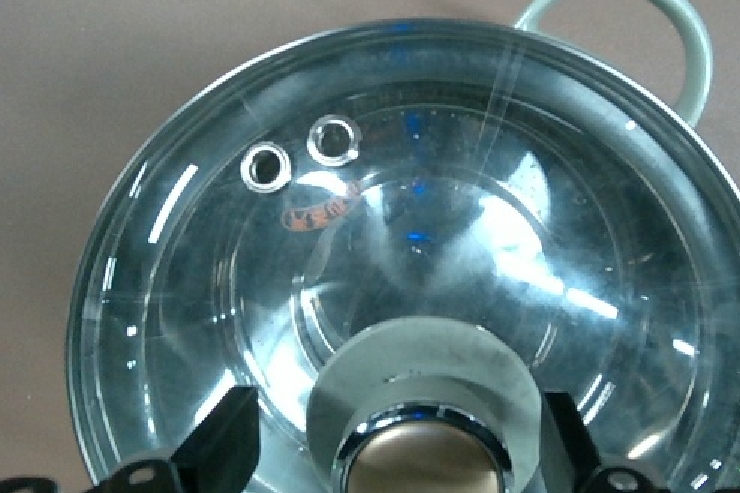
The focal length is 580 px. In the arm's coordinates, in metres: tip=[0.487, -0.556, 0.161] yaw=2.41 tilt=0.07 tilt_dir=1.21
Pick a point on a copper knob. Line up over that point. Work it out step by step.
Copper knob: at (420, 490)
Going straight down, the gripper lands at: (399, 429)
Error right in the picture ≈ 0.006 m
Error up in the picture ≈ 0.001 m
Picture right, in the arm's axes = (cos(yaw), sin(yaw)) = (cos(2.41), sin(2.41)) = (-0.744, 0.668)
Picture up, in the arm's axes = (-sin(yaw), cos(yaw)) = (-0.668, -0.744)
Move = error right × picture right + error up × picture up = 0.006 × (-0.744, 0.668) + 0.001 × (-0.668, -0.744) = (-0.005, 0.003) m
Goal = tip + move = (0.487, -0.556) + (-0.005, 0.003) = (0.482, -0.553) m
Distance to move = √((-0.005)² + 0.003²) = 0.006 m
Already lined up (within 0.02 m)? 0.006 < 0.02, so yes
